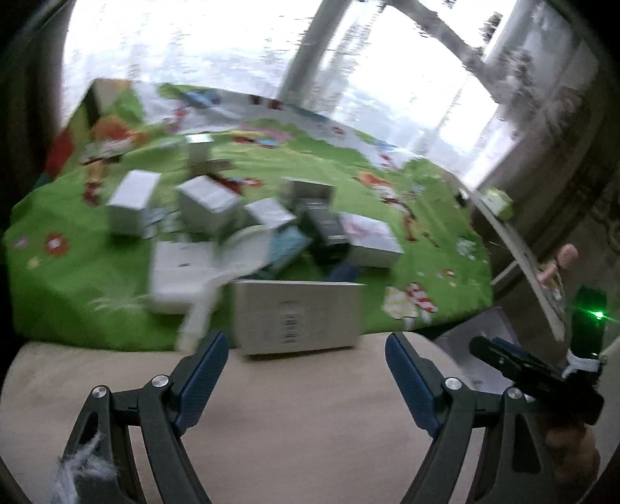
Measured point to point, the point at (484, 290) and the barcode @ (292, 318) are 50 cm apart.
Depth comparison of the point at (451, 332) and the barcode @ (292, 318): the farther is the point at (451, 332).
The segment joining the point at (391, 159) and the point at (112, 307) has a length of 75 cm.
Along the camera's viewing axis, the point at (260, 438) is 10 cm out.
